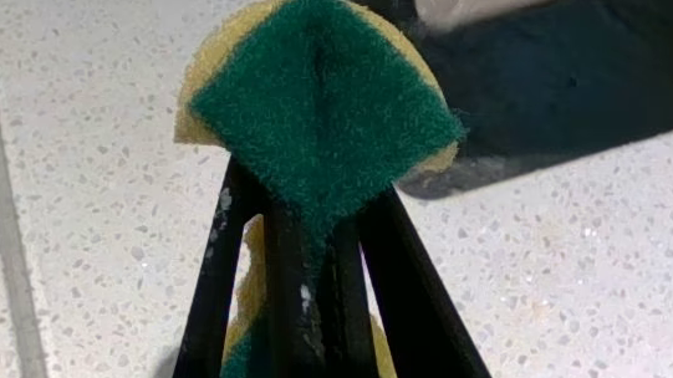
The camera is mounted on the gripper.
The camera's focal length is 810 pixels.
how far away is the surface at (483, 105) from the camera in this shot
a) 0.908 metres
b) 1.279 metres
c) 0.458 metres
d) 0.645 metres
d) 0.645 metres
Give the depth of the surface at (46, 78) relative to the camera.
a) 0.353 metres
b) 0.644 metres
a) 0.353 metres
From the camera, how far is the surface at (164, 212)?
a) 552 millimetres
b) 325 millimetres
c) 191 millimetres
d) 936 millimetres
b) 325 millimetres
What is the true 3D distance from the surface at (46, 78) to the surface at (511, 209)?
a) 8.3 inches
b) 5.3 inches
a) 8.3 inches
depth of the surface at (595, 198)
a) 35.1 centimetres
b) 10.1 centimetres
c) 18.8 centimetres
a) 35.1 centimetres
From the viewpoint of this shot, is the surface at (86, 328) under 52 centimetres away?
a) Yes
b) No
a) Yes
